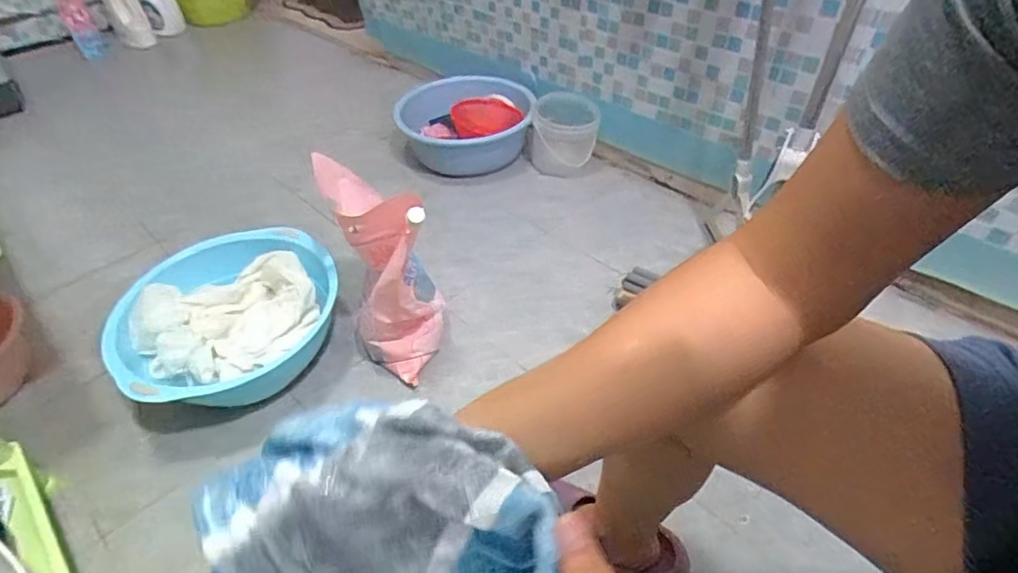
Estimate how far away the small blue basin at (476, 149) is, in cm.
139.3
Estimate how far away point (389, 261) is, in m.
0.83
